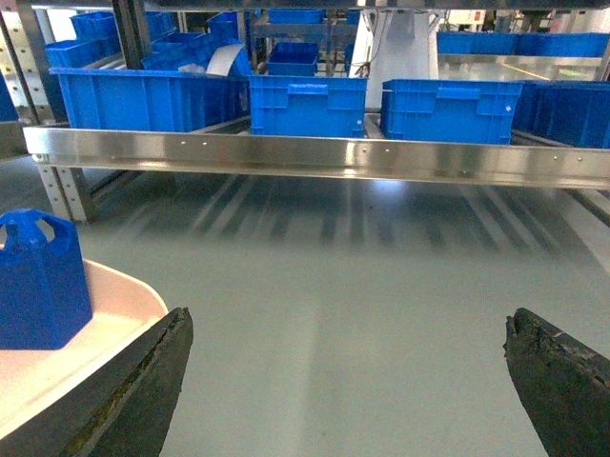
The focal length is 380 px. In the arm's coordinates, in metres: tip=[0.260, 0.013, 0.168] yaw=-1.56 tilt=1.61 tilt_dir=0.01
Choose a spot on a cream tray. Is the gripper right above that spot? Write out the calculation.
Cream tray: pixel (56, 366)
Where the gripper would land: below the picture
Offset right in the picture ≈ -0.158 m
Offset up in the picture ≈ 0.083 m
Picture right, in the arm's axes = (cos(yaw), sin(yaw)) = (cos(-1.56), sin(-1.56)) = (0.011, -1.000)
Picture up, in the arm's axes = (-sin(yaw), cos(yaw)) = (1.000, 0.011)
Move = offset right × picture right + offset up × picture up = -0.158 × (0.011, -1.000) + 0.083 × (1.000, 0.011) = (0.081, 0.159) m
Goal = tip + move = (0.260, 0.013) + (0.081, 0.159) = (0.341, 0.172) m
Length of the move = √(0.081² + 0.159²) = 0.178 m
Lined up (within 0.02 m)? 0.178 ≥ 0.02, so no
